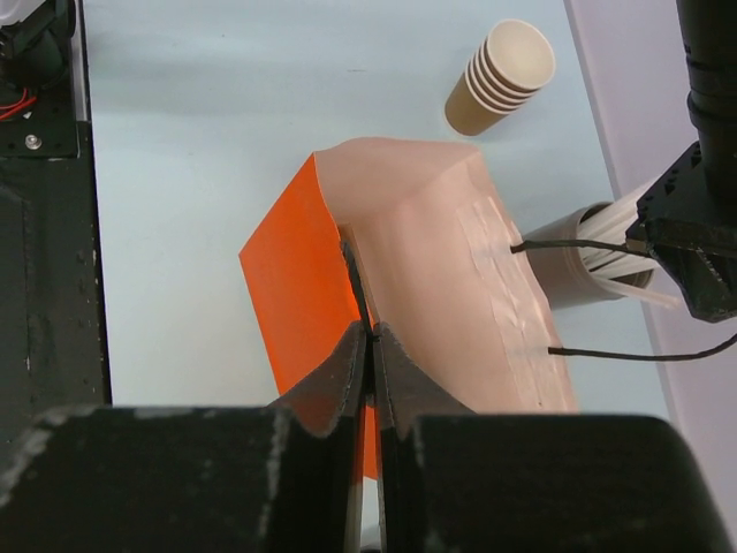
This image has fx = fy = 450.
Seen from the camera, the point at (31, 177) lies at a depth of 44.7 cm.
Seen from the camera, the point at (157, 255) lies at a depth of 47.3 cm.
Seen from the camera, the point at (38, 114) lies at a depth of 45.6 cm.
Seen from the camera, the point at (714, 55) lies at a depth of 13.9 cm.
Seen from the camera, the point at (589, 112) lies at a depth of 71.1 cm.
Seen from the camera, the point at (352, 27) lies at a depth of 60.0 cm.
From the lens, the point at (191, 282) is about 47.8 cm away.
